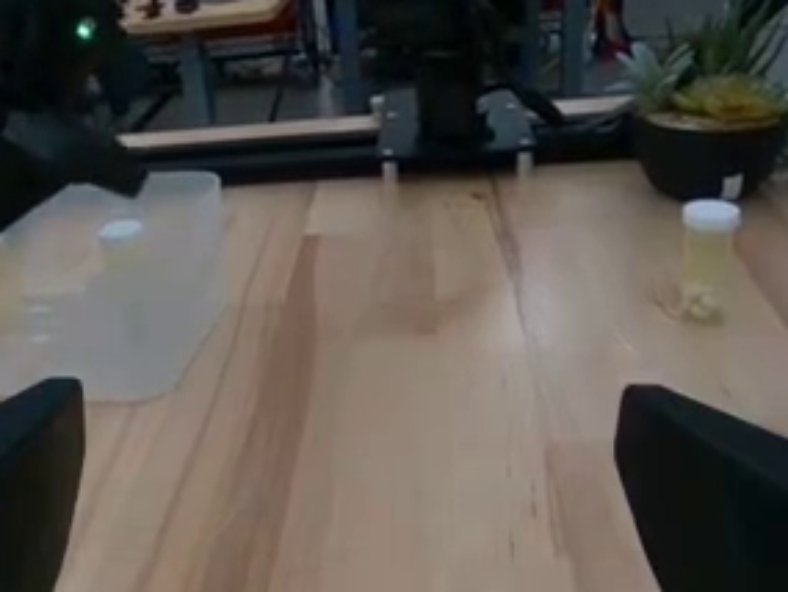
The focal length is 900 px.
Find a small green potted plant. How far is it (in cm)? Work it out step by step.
Location: (728, 128)
Edge pixels: (683, 32), (754, 188)
Apparent size = sqrt((754 - 683)**2 + (188 - 32)**2) = 171 px
Real size ~ 12.2 cm
Distance = focal length * real size / apparent size = 900 * 12.2 / 171 = 64.2 cm
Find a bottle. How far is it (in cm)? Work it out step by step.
Location: (709, 214)
Edge pixels: (707, 322), (712, 201)
Apparent size = sqrt((712 - 707)**2 + (322 - 201)**2) = 121 px
Real size ~ 6.7 cm
Distance = focal length * real size / apparent size = 900 * 6.7 / 121 = 49.8 cm
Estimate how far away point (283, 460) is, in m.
0.411
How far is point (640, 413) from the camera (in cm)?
10.3
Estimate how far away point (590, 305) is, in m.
0.509
